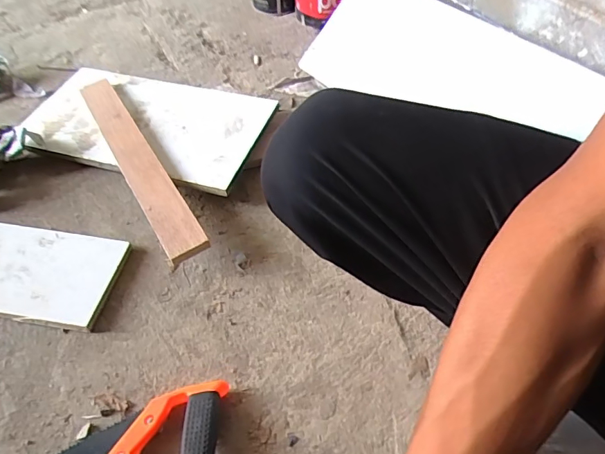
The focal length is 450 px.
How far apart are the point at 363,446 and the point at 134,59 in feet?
2.787

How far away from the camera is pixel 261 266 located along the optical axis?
0.641 m

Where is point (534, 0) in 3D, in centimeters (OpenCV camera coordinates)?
(39.3, -38.4, 76.3)

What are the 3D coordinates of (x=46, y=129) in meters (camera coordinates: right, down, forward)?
(-0.445, -0.169, 0.783)

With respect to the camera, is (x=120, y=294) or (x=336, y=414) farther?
(x=120, y=294)

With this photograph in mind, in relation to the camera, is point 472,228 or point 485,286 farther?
point 472,228

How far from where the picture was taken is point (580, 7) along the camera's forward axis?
2.352 ft

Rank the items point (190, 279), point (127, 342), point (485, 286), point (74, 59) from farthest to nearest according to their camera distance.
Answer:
1. point (74, 59)
2. point (190, 279)
3. point (127, 342)
4. point (485, 286)

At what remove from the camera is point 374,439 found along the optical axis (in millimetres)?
500

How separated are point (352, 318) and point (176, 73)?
638 mm

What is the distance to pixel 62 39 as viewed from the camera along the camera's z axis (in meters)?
0.985

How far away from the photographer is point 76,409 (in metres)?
0.517

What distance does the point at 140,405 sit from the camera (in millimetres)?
520

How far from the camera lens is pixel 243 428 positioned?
0.508m

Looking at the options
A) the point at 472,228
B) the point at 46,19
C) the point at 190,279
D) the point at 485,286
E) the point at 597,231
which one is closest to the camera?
the point at 597,231

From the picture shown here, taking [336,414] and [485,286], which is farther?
[336,414]

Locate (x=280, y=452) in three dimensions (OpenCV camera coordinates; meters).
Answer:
(-0.024, 0.247, 0.492)

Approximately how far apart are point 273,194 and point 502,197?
0.149 meters

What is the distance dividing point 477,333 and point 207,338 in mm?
405

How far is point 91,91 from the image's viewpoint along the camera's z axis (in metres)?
0.810

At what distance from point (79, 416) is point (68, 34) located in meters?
0.846

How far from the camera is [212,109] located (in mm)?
783

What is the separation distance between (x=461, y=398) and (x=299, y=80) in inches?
30.18
